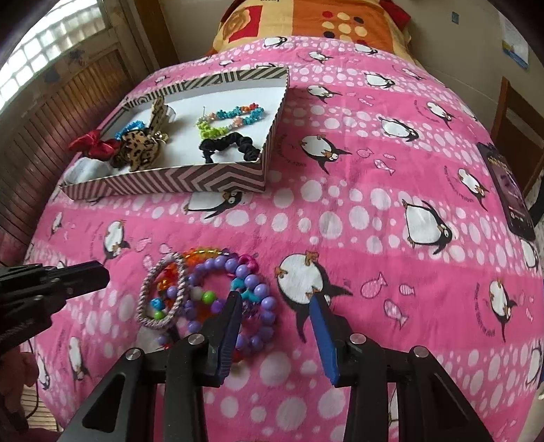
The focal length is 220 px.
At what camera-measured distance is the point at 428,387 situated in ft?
0.134

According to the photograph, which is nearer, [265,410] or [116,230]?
[265,410]

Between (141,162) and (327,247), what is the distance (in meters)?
0.213

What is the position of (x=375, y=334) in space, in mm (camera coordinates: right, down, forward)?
(68, 71, 114)

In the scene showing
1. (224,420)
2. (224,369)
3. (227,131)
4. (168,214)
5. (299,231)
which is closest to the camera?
(224,369)

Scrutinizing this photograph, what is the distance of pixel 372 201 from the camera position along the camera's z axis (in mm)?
169

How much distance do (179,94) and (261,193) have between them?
291 mm

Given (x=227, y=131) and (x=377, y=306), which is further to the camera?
(x=227, y=131)

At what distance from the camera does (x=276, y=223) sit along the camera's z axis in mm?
167

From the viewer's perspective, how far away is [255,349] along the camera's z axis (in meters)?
0.115

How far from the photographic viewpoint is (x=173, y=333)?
0.128 m

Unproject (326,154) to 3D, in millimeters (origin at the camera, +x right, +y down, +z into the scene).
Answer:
(54, -67, 203)

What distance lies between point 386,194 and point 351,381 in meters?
0.158

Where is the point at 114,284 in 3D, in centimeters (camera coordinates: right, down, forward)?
(-14.6, 5.4, 15.4)

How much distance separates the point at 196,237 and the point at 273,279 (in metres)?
0.072

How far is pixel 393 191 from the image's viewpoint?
172 millimetres

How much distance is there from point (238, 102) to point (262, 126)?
0.084m

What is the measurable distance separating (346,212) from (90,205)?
31.2 centimetres

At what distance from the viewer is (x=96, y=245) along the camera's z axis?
18.1 cm

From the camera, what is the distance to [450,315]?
108mm

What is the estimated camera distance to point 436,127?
218 millimetres

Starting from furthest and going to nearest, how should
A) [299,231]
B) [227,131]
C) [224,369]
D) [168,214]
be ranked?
[227,131] → [168,214] → [299,231] → [224,369]

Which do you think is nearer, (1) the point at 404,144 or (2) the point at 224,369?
(2) the point at 224,369
